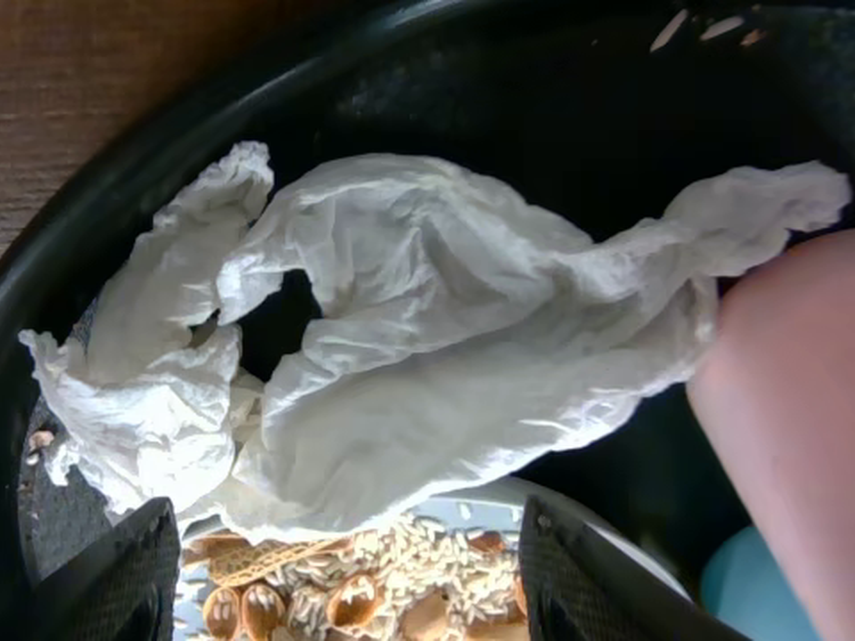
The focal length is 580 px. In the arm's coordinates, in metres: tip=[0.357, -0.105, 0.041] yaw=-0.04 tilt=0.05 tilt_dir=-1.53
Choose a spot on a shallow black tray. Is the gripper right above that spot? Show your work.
Shallow black tray: pixel (521, 88)
Spot straight below the gripper: (349, 474)
Offset right in the picture ≈ 0.031 m
Offset up in the picture ≈ 0.062 m
Picture right, in the arm's axes = (cos(yaw), sin(yaw)) = (cos(-0.04), sin(-0.04)) = (0.999, -0.040)
Picture up, in the arm's axes = (-sin(yaw), cos(yaw)) = (0.040, 0.999)
Move = offset right × picture right + offset up × picture up = 0.031 × (0.999, -0.040) + 0.062 × (0.040, 0.999) = (0.033, 0.061) m
Goal = tip + move = (0.357, -0.105) + (0.033, 0.061) = (0.390, -0.044) m
Length of the move = √(0.033² + 0.061²) = 0.069 m
Lined up (within 0.02 m)? 0.069 ≥ 0.02, so no
